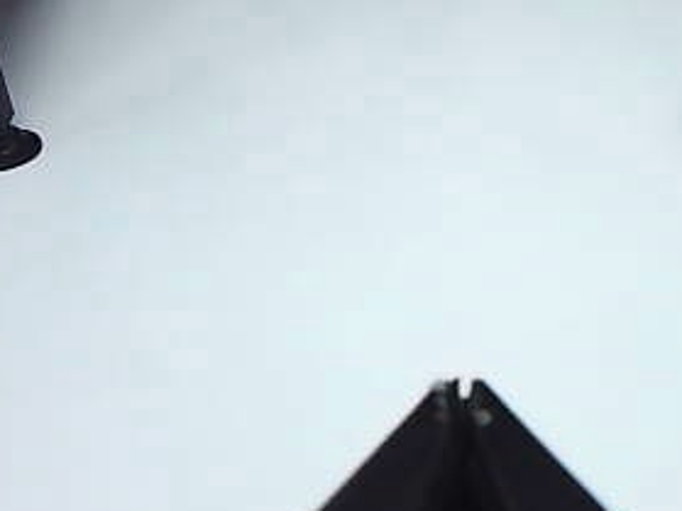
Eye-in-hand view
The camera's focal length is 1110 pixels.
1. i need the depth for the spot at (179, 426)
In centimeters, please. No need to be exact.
I'd say 30 centimeters.
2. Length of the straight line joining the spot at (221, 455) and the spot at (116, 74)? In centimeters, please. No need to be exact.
Estimated: 24 centimeters.
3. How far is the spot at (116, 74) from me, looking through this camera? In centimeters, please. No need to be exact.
48 centimeters from the camera.
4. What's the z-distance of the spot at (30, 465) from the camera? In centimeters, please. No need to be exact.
Roughly 29 centimeters.
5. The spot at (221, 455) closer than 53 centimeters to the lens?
Yes.
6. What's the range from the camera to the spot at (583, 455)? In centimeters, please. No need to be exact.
I'd estimate 27 centimeters.
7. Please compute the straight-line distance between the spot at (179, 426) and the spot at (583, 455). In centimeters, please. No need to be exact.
That's roughly 10 centimeters.
